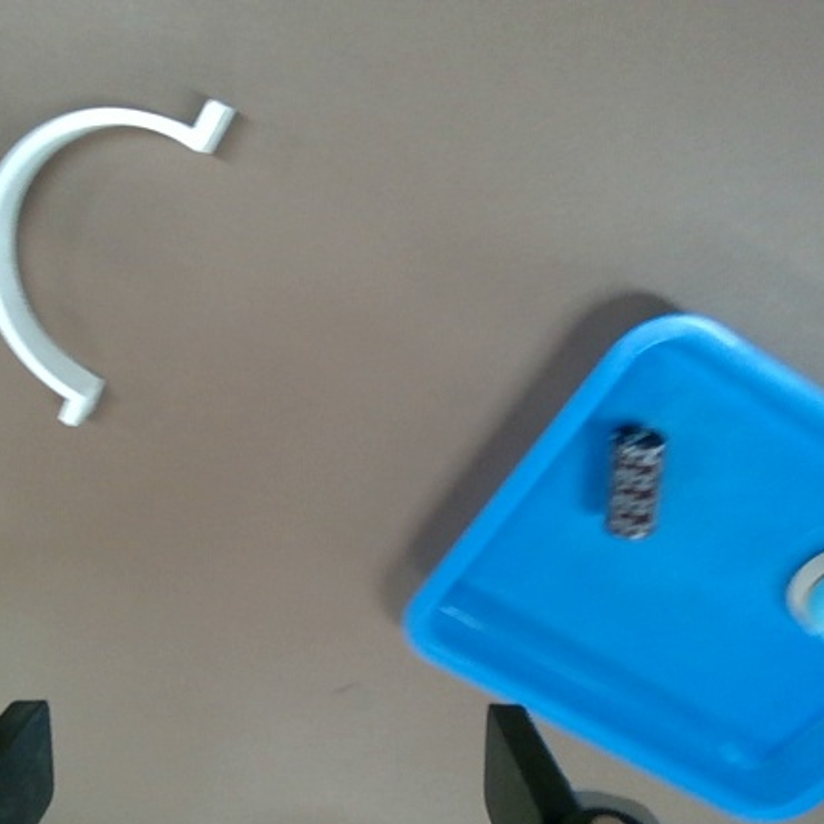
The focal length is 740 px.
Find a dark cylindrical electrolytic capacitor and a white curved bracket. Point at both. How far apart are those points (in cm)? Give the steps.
Dark cylindrical electrolytic capacitor: at (636, 480), depth: about 41.6 cm
White curved bracket: at (56, 370), depth: about 42.6 cm
Gap in the image plane: about 33.8 cm
Depth gap = 42.6 - 41.6 = 1.0 cm
Distance = sqrt(gap in the image plane^2 + depth gap^2) = sqrt(33.8^2 + 1.0^2) = 33.8 cm
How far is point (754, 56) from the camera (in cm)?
34.7
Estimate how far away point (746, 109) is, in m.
0.356
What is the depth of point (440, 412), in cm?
43.9
